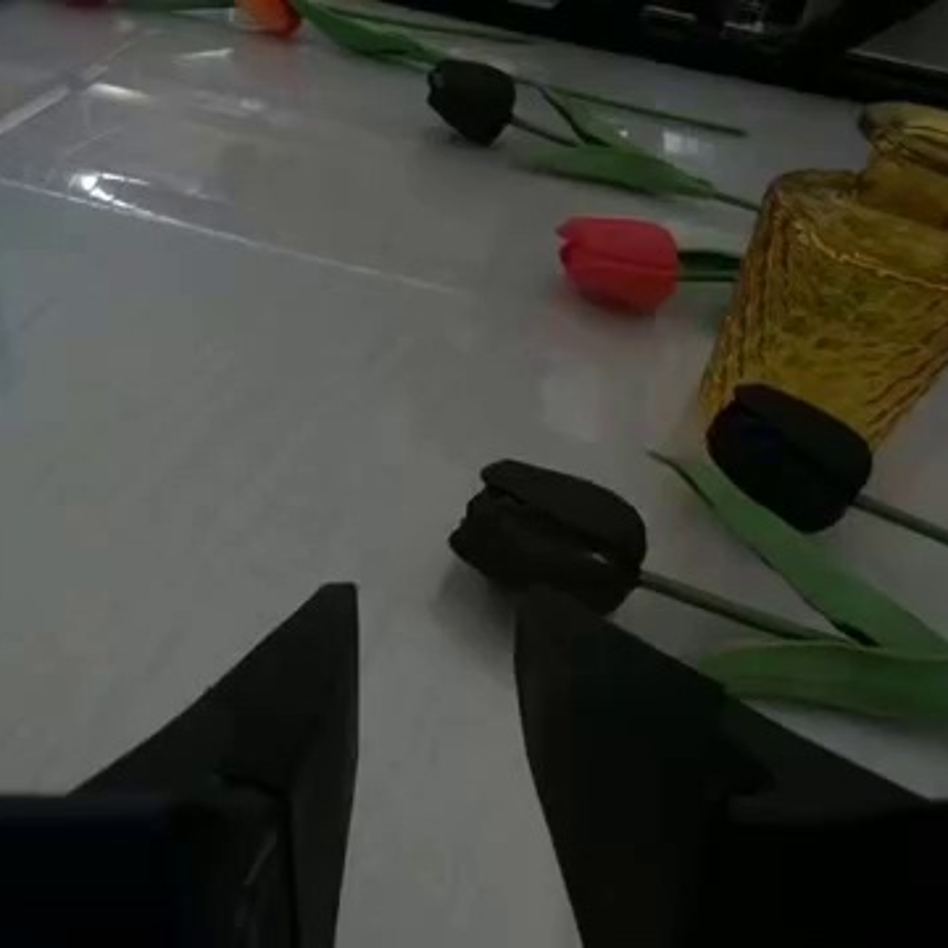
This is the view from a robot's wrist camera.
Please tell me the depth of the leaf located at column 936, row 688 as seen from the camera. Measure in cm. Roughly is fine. 20 cm
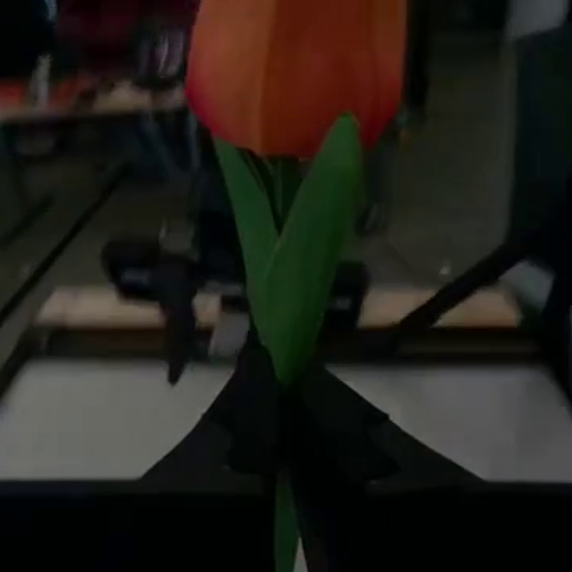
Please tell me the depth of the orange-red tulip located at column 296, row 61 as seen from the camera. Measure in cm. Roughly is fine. 8 cm
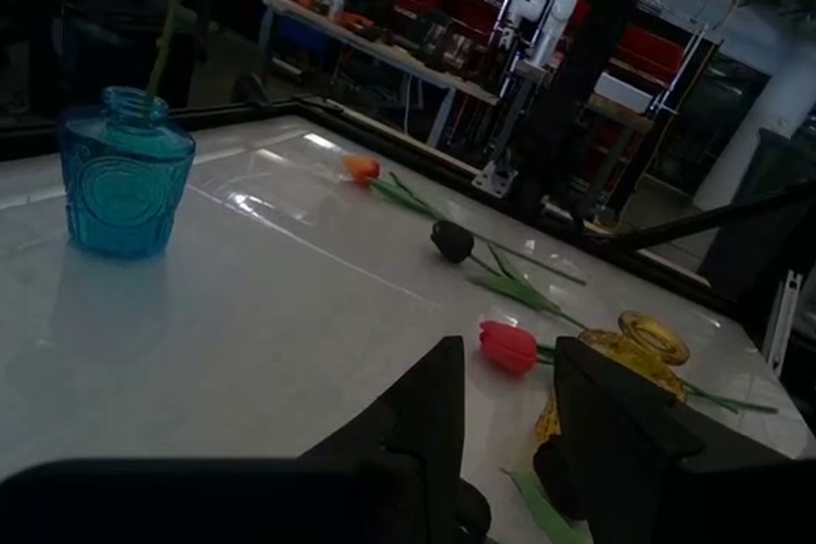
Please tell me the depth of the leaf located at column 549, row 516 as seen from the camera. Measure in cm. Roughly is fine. 27 cm
